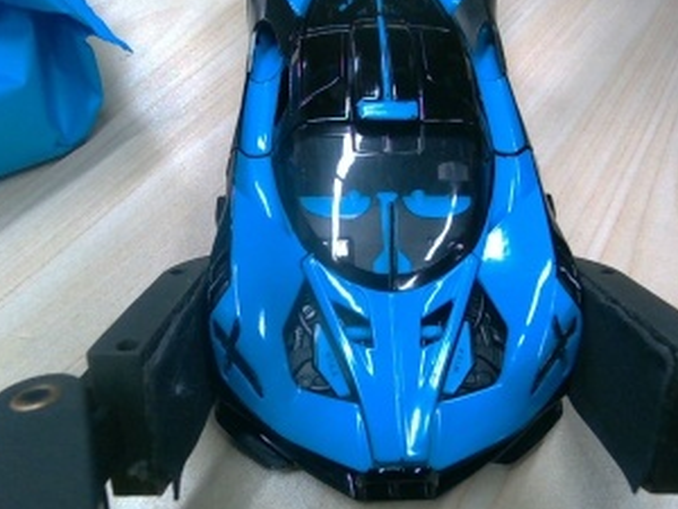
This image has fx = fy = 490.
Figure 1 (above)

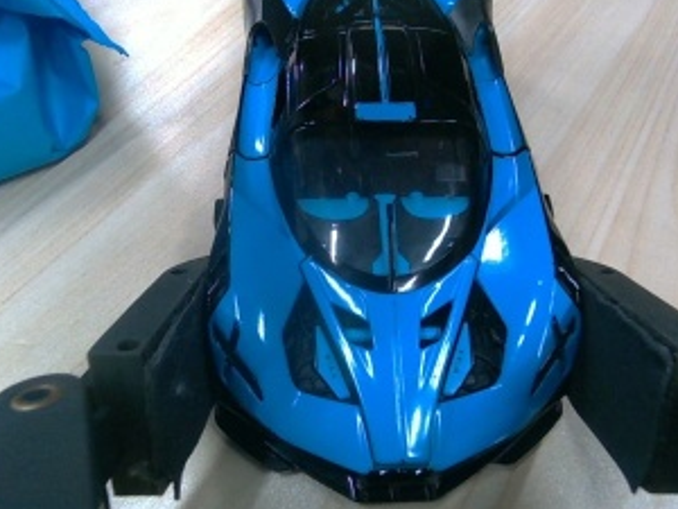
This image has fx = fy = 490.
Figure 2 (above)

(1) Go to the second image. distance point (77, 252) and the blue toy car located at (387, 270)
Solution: 8.0 centimeters
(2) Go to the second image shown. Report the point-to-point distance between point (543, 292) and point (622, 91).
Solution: 10.4 centimeters
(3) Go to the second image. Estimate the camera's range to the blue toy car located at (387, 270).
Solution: 8.0 centimeters
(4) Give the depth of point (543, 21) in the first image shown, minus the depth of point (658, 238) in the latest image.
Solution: 4.3 centimeters
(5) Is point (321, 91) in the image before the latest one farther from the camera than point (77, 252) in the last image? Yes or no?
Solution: no
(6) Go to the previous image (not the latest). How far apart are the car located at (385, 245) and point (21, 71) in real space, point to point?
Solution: 9.2 centimeters
